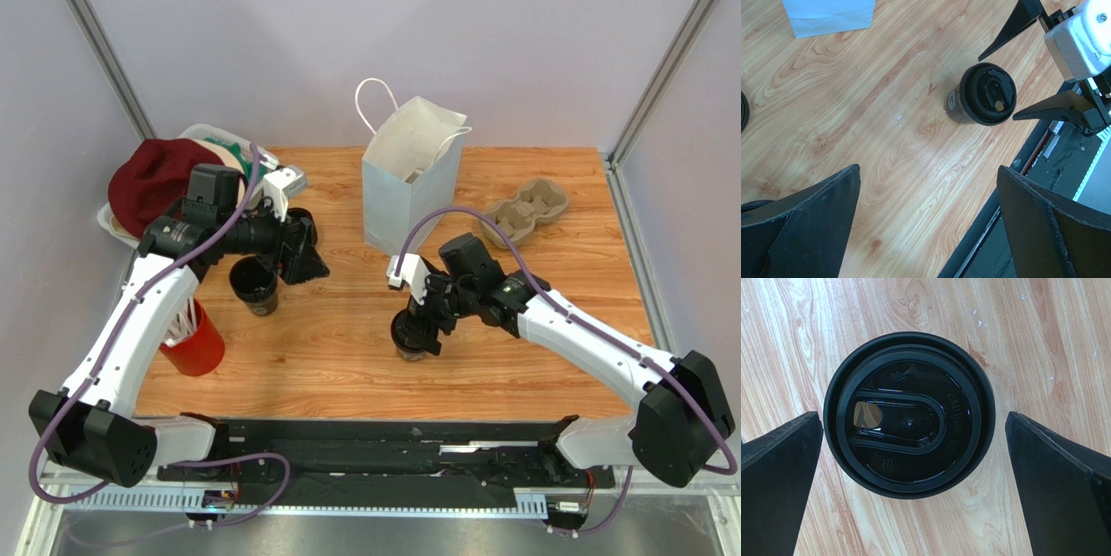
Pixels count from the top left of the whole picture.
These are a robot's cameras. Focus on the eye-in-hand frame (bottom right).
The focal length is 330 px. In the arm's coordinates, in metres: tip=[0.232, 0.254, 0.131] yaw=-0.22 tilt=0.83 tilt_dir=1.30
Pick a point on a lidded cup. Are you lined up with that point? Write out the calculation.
Lidded cup: pixel (909, 425)
Spot straight below the gripper: (911, 415)
Gap right in the picture ≈ -0.002 m
Gap up in the picture ≈ -0.006 m
Picture right, in the arm's axes = (cos(yaw), sin(yaw)) = (cos(-0.22), sin(-0.22)) = (0.976, -0.218)
Picture up, in the arm's axes = (-sin(yaw), cos(yaw)) = (0.218, 0.976)
Move = gap right · picture right + gap up · picture up = -0.002 · (0.976, -0.218) + (-0.006) · (0.218, 0.976) = (-0.003, -0.005) m
Target = tip + move = (0.232, 0.254) + (-0.003, -0.005) = (0.229, 0.249) m
Length of the move = √((-0.003)² + (-0.005)²) = 0.006 m
Lined up (within 0.02 m)? 0.006 < 0.02, so yes
